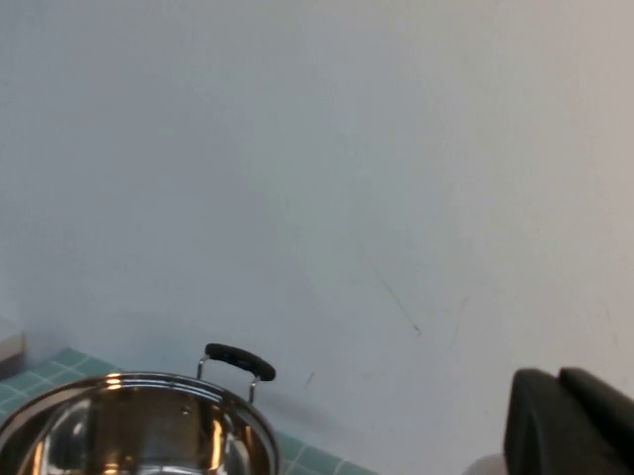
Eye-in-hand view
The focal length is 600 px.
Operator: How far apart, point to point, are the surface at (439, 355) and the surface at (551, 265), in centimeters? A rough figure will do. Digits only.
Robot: 16
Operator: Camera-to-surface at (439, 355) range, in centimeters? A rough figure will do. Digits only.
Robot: 68
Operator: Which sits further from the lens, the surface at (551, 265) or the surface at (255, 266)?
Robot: surface at (255, 266)
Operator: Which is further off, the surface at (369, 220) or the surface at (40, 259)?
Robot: surface at (40, 259)
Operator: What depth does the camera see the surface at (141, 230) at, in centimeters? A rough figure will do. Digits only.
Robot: 78
